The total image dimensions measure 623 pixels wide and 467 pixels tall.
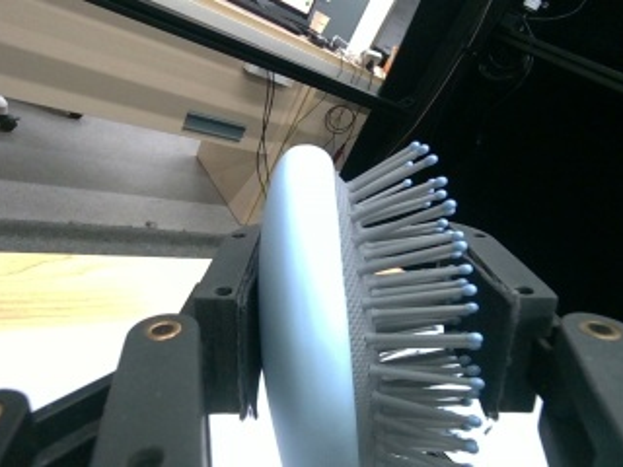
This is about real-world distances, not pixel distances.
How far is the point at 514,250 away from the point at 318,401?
1.302 metres

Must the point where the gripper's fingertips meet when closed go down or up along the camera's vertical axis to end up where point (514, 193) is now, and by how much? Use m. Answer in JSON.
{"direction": "up", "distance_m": 0.126}

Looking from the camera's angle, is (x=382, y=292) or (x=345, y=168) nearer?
(x=382, y=292)

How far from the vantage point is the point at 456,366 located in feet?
0.273

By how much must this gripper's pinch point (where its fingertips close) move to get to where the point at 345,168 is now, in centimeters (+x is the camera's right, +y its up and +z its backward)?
(10.4, 22.5, -129.8)

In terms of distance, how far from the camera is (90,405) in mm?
69

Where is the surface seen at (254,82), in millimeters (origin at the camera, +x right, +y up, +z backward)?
(-181, 477, -1333)

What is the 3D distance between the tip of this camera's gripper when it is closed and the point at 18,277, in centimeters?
28.8

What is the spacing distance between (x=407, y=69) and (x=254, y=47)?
1.710ft

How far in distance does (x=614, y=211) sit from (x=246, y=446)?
111.6 cm

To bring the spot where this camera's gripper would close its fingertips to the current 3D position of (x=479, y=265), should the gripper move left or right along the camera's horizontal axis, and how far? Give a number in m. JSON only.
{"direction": "right", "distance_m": 0.027}

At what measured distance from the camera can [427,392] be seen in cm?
8.1

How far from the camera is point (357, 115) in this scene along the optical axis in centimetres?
159.8

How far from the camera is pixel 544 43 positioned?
44.40 inches

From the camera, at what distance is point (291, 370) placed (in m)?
0.076

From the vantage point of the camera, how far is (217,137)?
1.421 meters

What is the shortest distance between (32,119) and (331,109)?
1.165 m

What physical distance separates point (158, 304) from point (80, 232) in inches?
42.59

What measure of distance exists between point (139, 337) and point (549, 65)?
1.402 meters

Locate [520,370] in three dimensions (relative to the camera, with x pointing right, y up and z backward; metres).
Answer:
(0.041, -0.027, -0.082)

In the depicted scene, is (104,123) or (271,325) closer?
(271,325)

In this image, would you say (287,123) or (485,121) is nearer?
(485,121)

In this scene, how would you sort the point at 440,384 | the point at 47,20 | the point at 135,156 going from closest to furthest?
the point at 440,384
the point at 47,20
the point at 135,156

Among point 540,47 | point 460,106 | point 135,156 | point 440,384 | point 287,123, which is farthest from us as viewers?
point 135,156

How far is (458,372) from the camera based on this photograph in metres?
0.083

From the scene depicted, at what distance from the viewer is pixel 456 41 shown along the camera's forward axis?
121.5 cm

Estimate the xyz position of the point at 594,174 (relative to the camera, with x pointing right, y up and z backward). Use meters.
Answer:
(0.721, 0.151, -1.066)
